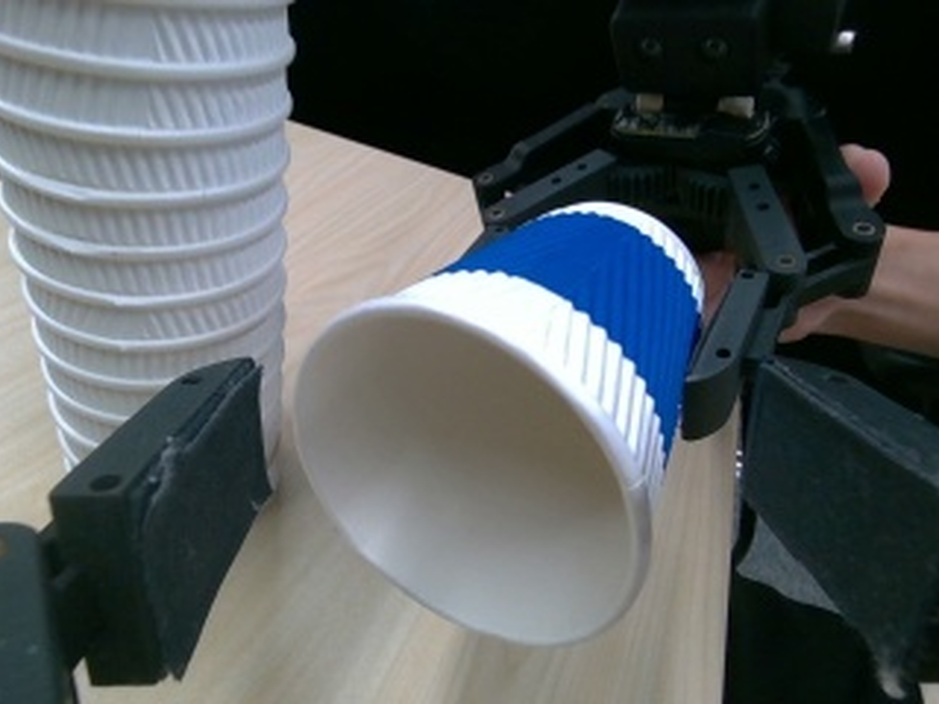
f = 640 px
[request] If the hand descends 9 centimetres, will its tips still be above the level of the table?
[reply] Yes.
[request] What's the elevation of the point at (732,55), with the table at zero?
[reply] 18.6 centimetres.
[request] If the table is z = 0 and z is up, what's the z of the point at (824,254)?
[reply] 15.2 centimetres.
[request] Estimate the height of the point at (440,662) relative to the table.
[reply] 0.0 centimetres.
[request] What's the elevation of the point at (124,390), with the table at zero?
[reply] 7.4 centimetres.
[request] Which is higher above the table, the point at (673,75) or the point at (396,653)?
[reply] The point at (673,75).
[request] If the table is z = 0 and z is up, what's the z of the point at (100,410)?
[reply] 6.5 centimetres.
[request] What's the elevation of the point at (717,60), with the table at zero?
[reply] 18.4 centimetres.
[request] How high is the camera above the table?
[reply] 20.9 centimetres.
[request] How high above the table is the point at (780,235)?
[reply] 15.3 centimetres.
